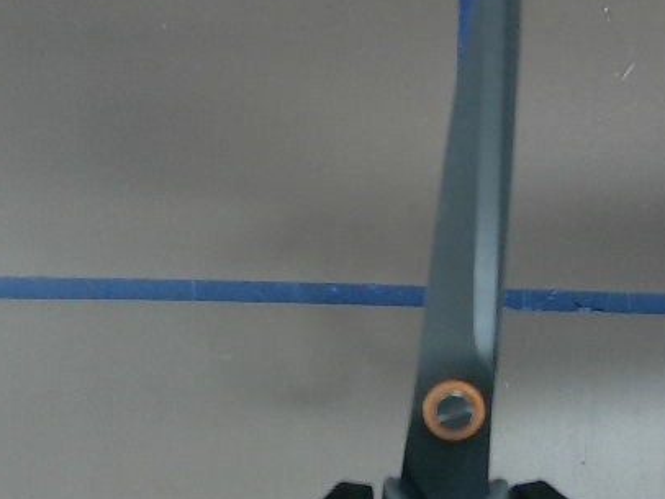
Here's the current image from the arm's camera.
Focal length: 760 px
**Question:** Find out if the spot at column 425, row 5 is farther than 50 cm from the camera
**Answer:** Nope.

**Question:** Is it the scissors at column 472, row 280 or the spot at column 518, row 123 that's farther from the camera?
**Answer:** spot at column 518, row 123

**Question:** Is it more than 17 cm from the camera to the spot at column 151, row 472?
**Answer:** Yep.

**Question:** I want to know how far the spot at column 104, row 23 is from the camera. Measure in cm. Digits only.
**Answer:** 35.1

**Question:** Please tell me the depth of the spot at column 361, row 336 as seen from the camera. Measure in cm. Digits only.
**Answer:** 35.3

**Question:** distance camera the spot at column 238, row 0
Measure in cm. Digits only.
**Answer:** 34.9

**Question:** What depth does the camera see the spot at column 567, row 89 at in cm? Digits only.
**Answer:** 34.6

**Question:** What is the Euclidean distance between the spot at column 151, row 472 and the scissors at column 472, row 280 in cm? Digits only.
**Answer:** 27.0

